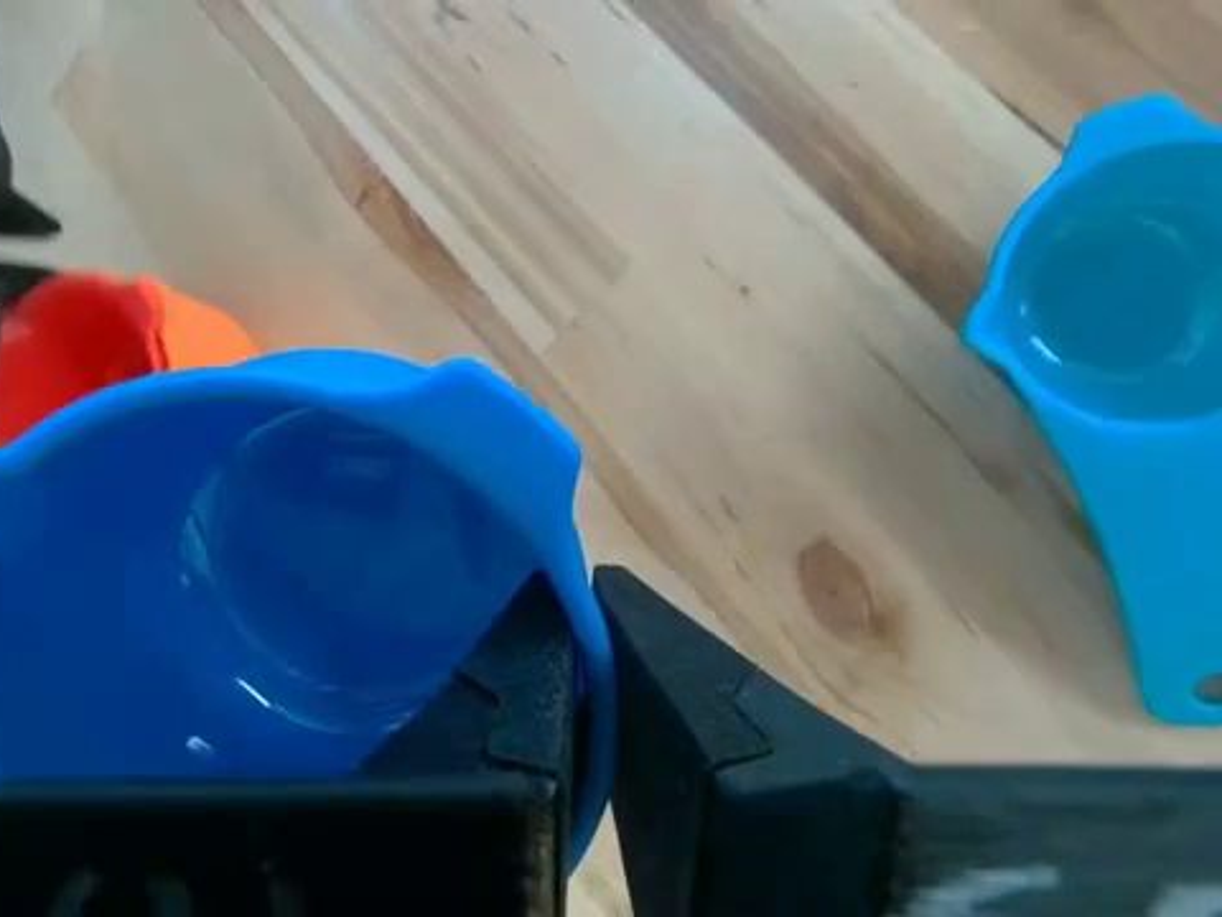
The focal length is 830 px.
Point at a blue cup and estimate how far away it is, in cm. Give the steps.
Pixel: (1139, 317)
Endpoints: (1135, 103), (1135, 661)
Size in pixels = 661 − 103 = 558 px
Actual size ≈ 12.0 cm
Distance from the camera = focal length × actual size / size in pixels = 830 × 12.0 / 558 = 17.8 cm
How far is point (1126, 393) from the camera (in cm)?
18.1
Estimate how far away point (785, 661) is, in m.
0.228
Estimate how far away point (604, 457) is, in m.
0.247
